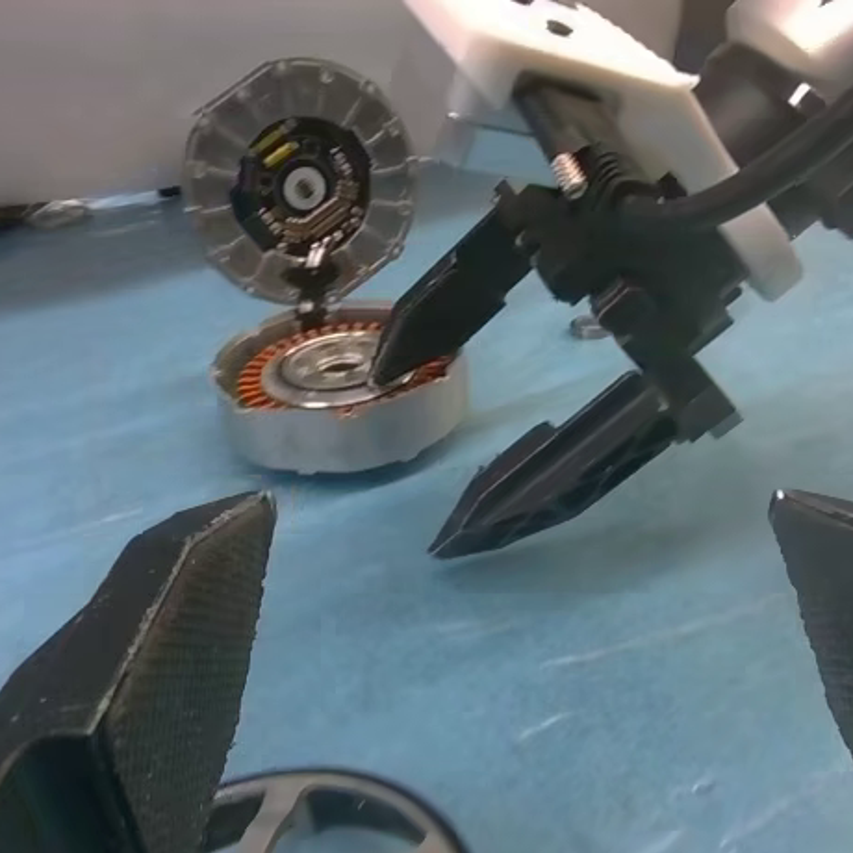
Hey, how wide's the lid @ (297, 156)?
8.1 cm
